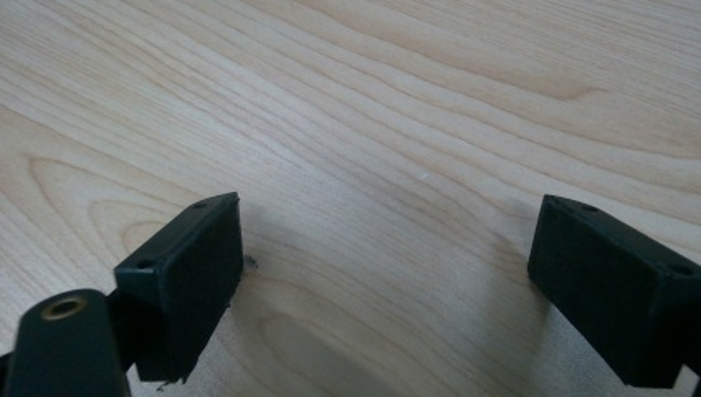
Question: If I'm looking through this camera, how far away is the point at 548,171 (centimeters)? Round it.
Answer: Estimated at 12 cm.

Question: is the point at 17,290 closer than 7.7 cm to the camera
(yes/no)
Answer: no

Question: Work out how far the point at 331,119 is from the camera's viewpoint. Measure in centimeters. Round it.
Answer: Roughly 13 cm.

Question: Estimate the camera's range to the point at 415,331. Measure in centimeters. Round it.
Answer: The camera is 9 cm from the point at 415,331.

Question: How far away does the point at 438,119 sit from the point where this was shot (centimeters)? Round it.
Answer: Approximately 13 cm.

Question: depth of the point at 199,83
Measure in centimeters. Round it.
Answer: About 13 cm.

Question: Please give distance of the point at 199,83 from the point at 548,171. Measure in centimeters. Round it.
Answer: Just about 13 cm.

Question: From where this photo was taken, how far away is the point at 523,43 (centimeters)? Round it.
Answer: Roughly 14 cm.

